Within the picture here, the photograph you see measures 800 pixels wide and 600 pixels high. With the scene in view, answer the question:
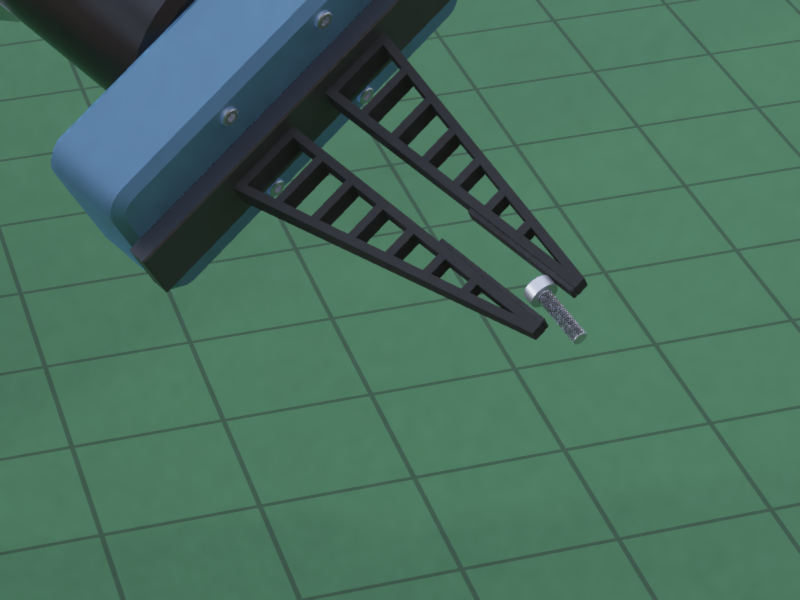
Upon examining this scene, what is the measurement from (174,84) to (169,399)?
10.46 inches

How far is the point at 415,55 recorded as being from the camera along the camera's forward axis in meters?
1.14

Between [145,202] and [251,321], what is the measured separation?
297 mm

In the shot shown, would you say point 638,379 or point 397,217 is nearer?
point 397,217

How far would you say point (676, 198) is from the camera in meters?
1.03

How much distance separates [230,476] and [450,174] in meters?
0.21

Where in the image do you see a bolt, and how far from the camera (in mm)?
(546,297), 646 mm

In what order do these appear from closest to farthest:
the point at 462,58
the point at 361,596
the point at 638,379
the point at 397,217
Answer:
the point at 397,217, the point at 361,596, the point at 638,379, the point at 462,58

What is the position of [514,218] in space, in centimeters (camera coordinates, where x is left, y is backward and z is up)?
(-4.3, -102.3, 3.1)

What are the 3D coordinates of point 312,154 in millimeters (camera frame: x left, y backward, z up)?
(22, -680, 36)

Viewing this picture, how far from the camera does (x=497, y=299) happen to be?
648mm

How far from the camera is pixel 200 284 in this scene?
0.99 meters

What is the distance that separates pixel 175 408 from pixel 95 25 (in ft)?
0.81

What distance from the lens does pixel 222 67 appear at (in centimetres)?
67.0

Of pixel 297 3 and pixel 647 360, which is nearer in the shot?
pixel 297 3

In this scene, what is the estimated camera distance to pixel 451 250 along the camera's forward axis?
65.8 centimetres

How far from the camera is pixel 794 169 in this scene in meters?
1.05

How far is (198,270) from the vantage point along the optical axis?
70.2cm
